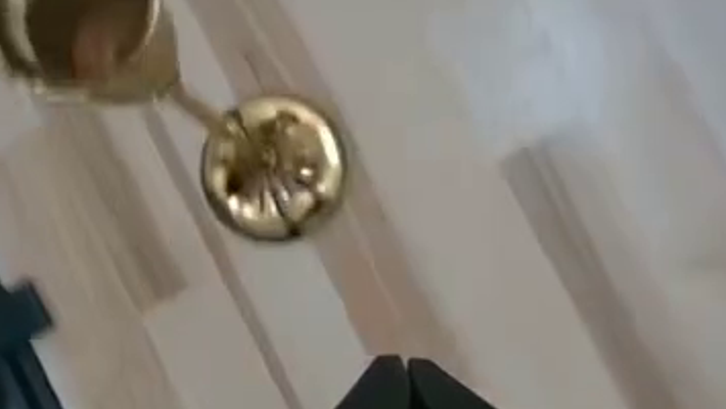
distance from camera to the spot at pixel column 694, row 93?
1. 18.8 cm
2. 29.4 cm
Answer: 2.
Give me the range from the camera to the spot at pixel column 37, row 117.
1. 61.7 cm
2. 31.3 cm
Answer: 2.
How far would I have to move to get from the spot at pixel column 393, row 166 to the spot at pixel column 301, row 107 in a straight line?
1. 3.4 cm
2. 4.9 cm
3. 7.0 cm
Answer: 2.
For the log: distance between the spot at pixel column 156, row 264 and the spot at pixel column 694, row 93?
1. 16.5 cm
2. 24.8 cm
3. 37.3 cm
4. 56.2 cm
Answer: 2.
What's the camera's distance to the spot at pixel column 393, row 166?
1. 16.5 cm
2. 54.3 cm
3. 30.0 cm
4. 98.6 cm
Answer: 3.
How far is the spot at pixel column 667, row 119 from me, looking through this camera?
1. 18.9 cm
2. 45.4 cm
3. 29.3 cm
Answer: 3.
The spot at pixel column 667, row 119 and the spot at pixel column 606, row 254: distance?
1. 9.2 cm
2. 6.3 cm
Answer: 2.
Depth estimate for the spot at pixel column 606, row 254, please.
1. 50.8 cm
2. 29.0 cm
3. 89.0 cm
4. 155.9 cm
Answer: 2.
